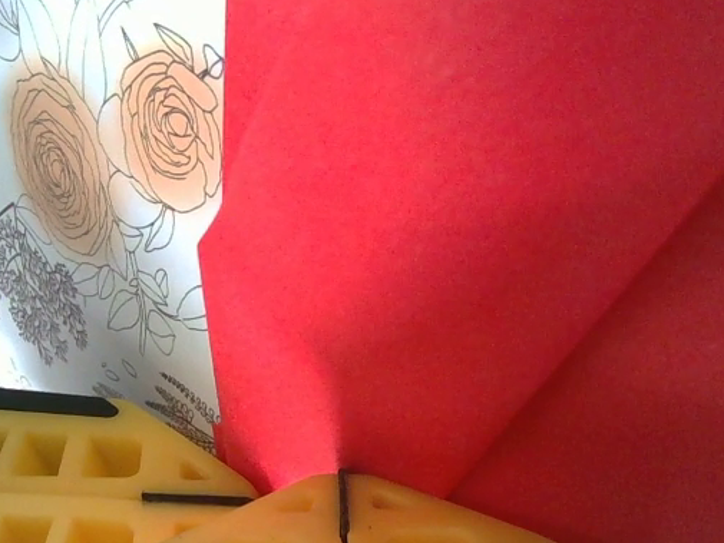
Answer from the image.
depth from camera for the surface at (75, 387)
14.9 cm
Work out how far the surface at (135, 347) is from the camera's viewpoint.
12.1 cm
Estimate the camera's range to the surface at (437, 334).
6.8 cm
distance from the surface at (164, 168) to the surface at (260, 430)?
5.0 cm
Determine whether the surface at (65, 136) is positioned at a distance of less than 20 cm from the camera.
yes
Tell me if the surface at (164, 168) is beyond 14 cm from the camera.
no
